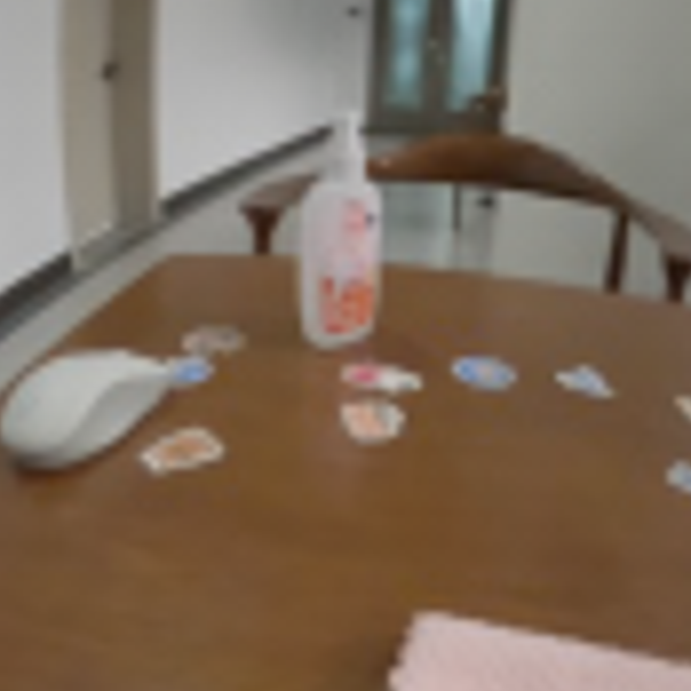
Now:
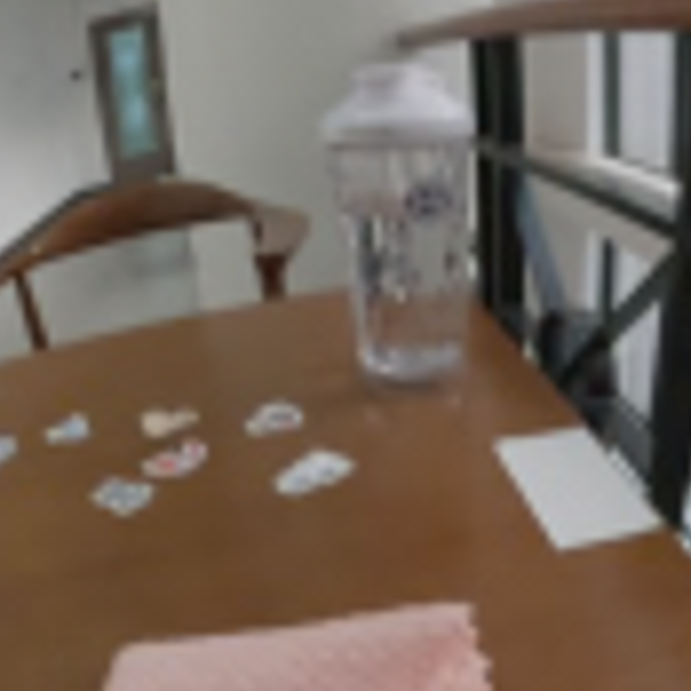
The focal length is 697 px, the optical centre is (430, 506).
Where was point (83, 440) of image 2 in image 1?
[608, 400]
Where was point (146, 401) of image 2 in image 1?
[669, 382]
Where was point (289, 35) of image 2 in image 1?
[662, 42]
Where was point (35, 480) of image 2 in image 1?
[566, 426]
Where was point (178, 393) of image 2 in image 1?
out of view
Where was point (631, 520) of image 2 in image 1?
out of view
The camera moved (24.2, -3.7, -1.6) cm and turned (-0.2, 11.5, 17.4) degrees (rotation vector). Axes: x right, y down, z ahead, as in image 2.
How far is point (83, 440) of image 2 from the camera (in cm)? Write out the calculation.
Match in image 1: (608, 400)
Lens distortion: too large to triangulate
Depth ≈ 43.9 cm
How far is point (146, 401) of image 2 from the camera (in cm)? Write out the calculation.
Match in image 1: (669, 382)
Lens distortion: too large to triangulate
Depth ≈ 48.0 cm
